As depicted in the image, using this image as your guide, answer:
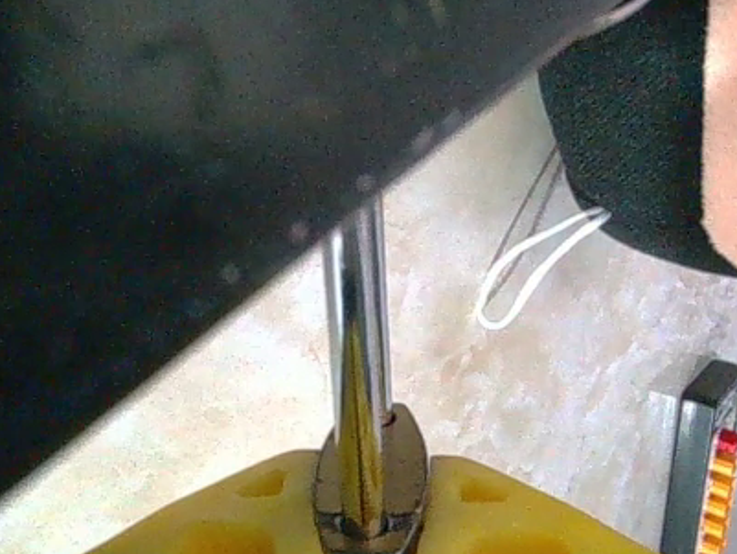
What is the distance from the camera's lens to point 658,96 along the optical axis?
16.5 centimetres

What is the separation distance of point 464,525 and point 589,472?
261mm

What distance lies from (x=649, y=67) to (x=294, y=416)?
0.369 feet

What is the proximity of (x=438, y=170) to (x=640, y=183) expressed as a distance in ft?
0.17

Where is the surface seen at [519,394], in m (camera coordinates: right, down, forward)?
(0.050, 0.039, 0.244)

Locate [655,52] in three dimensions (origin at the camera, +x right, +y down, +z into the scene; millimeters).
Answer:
(66, -51, 162)

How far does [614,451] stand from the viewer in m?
0.34

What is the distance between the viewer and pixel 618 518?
36.2 cm

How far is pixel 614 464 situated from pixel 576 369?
0.09 metres

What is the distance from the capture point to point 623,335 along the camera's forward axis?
316 millimetres

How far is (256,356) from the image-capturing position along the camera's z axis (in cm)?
14.5

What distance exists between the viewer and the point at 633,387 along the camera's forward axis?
1.111 ft

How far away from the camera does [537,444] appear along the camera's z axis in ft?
0.87

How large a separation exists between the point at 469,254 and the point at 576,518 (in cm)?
12.9

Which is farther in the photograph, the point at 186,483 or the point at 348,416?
the point at 186,483

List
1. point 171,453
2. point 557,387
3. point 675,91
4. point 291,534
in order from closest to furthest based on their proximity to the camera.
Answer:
1. point 291,534
2. point 171,453
3. point 675,91
4. point 557,387

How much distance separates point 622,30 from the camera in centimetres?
16.8

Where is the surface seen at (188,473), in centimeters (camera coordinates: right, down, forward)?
(-3.4, 3.7, 13.8)

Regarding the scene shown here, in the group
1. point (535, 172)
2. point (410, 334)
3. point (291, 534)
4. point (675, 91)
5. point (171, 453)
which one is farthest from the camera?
point (535, 172)

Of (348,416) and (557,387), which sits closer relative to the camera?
(348,416)

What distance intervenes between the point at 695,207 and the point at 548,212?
0.190ft

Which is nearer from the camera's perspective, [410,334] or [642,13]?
[642,13]

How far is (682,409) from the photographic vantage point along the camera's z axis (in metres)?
0.41
